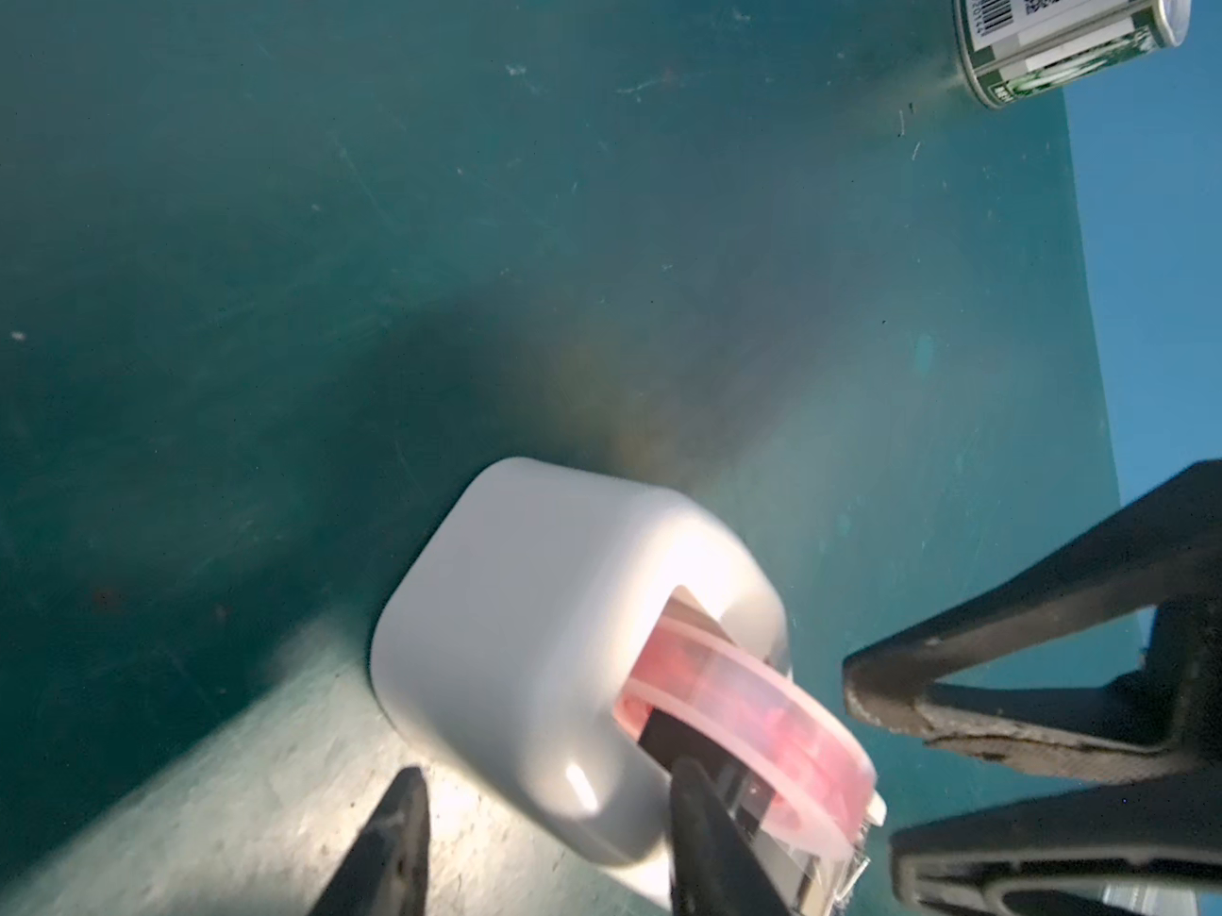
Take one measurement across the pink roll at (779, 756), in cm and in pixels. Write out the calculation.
Real size: about 4.7 cm
Opposite edges: (639, 657), (867, 819)
Size in pixels = sqrt((867 - 639)^2 + (819 - 657)^2) = 280 px
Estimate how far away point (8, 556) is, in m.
0.086
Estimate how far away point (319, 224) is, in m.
0.110
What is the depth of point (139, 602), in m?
0.094
